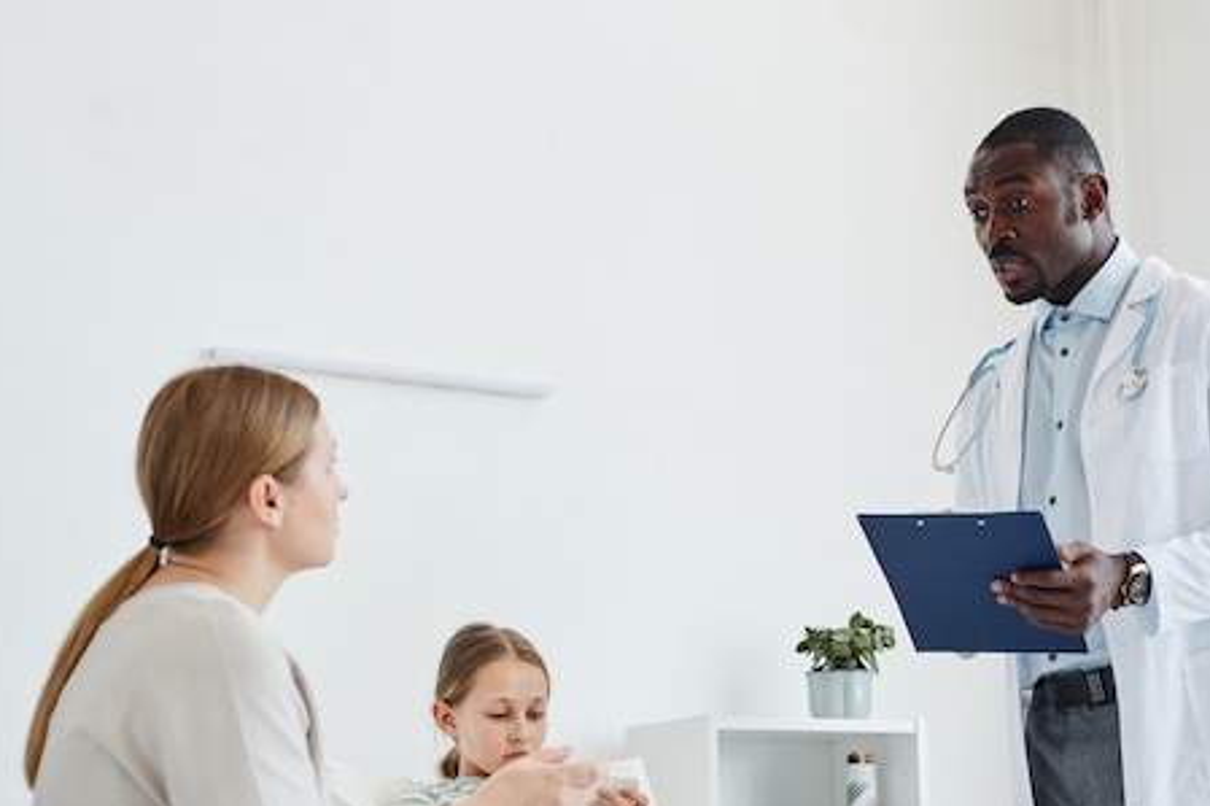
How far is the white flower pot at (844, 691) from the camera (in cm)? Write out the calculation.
Endpoints: (807, 694), (873, 694)
True size ≈ 12.7 cm
Size in pixels = 873 − 807 = 66 px
Focal length ≈ 1890 px
Depth = focal length × true size / size in pixels = 1890 × 12.7 / 66 = 363.7 cm
